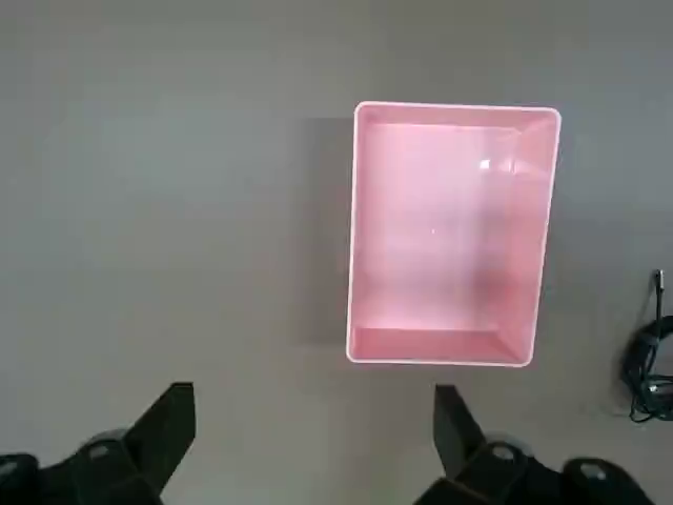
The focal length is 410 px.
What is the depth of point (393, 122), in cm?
55.3
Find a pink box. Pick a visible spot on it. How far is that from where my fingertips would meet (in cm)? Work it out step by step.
Where the fingertips would meet: at (316, 390), depth ~ 15.6 cm
Pink box: at (451, 231), depth ~ 59.2 cm
Forward = object depth - fingertip depth = 59.2 - 15.6 = 43.6 cm
Right of the fingertips ~ 17.3 cm
Down from the fingertips ~ -8.9 cm
Straight-line distance = sqrt(forward**2 + right**2 + down**2) = sqrt(43.6**2 + 17.3**2 + (-8.9)**2) = 47.7 cm
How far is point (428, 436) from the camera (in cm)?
64.6
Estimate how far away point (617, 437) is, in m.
0.648
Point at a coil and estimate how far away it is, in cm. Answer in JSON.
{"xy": [648, 363], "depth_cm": 61.6}
